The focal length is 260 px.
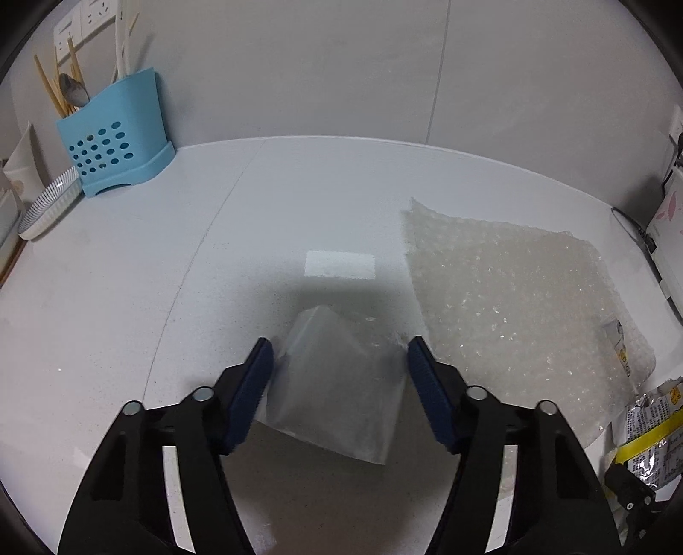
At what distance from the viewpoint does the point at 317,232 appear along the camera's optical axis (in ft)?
0.58

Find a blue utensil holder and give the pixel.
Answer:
(115, 141)

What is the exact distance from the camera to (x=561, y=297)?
14.7cm

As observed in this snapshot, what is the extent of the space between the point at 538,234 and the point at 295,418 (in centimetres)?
23.6

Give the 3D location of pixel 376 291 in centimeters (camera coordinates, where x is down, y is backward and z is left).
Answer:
(0.6, -14.9, -2.1)

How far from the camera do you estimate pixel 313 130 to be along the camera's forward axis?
268mm

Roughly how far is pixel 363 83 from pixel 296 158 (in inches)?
4.37

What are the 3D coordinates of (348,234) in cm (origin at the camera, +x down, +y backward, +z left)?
(-3.1, -17.6, -0.7)

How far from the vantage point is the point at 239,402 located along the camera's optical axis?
73mm

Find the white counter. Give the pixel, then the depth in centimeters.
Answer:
[128, 299], 13.8 centimeters

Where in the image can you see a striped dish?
(49,209)

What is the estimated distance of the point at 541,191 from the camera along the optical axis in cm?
24.3

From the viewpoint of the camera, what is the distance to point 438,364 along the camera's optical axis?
0.293 feet

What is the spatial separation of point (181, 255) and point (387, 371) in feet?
0.51

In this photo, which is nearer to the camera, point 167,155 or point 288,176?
point 288,176

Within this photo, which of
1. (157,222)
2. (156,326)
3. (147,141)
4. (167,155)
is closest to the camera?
(156,326)

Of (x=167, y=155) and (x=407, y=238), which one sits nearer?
(x=407, y=238)

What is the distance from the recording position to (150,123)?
201 millimetres

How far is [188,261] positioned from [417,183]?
7.85 inches

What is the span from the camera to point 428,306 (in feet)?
0.47

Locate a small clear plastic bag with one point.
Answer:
(337, 380)
